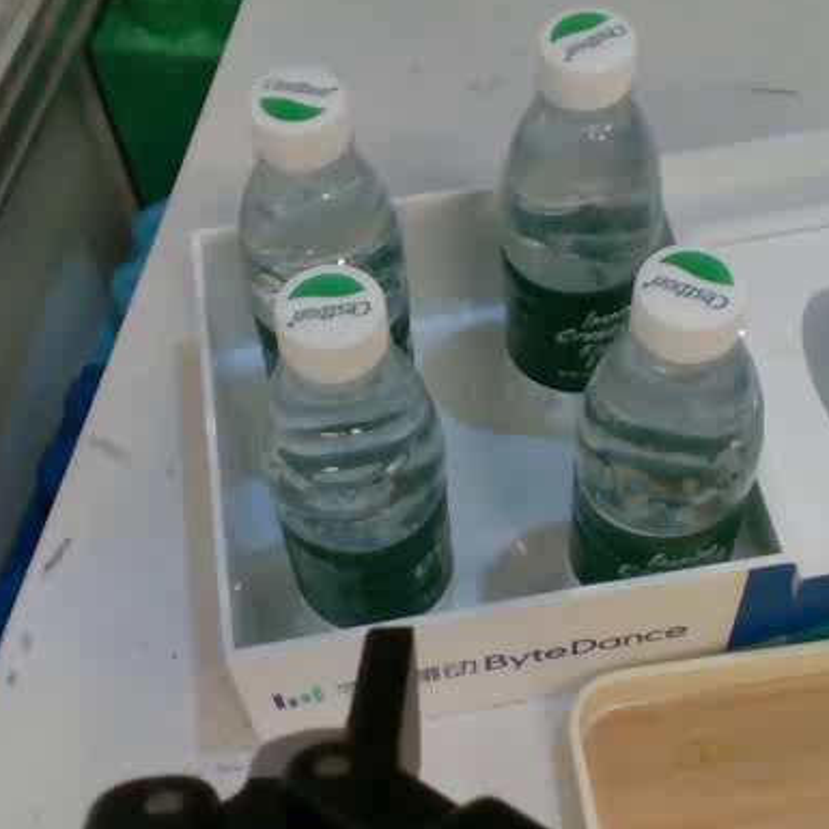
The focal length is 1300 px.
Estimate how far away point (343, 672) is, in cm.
44.7
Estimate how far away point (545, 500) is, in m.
0.55
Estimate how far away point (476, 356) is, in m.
0.59
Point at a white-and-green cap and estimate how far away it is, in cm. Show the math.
Pixel: (332, 306)
Opposite edges: (331, 265), (331, 382)
Size in the image = 382 - 265 = 117 px
Real size ≈ 3.4 cm
Depth = focal length · real size / size in the image = 1300 · 3.4 / 117 = 37.8 cm
